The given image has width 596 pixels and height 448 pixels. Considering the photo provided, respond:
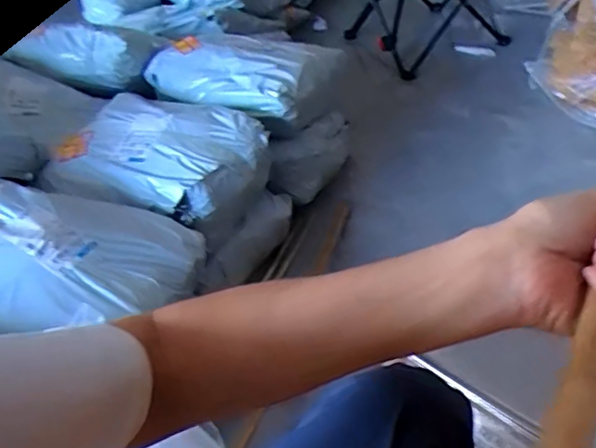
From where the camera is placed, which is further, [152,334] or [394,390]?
[394,390]

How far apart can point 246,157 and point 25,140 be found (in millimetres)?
432

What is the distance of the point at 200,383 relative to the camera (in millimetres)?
346

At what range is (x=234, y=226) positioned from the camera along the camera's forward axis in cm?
110.7

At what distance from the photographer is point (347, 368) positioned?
33.8cm

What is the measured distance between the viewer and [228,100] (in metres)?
1.218

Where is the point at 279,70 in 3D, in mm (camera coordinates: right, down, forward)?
(-40, -338, 1257)

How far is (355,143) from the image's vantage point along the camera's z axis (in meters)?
1.385

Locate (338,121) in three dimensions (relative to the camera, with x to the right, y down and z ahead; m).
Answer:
(0.092, -0.235, 1.308)

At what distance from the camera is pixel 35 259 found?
0.832 m

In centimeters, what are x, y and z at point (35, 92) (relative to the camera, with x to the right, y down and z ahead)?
(-61.8, -31.1, 134.3)

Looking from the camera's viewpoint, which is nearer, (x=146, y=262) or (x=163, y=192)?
(x=146, y=262)

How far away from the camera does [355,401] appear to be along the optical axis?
468 mm

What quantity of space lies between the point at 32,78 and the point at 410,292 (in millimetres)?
1380

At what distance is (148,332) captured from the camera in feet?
1.215

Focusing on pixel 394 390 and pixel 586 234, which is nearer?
pixel 586 234

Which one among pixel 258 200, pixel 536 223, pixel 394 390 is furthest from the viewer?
pixel 258 200

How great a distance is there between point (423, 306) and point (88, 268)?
663mm

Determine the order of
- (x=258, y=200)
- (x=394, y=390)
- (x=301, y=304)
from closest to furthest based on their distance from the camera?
(x=301, y=304), (x=394, y=390), (x=258, y=200)

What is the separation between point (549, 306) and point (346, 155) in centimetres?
108.7

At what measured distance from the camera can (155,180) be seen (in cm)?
101.9

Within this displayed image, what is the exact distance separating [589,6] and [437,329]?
1.500 m

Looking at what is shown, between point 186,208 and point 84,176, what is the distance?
0.247 m
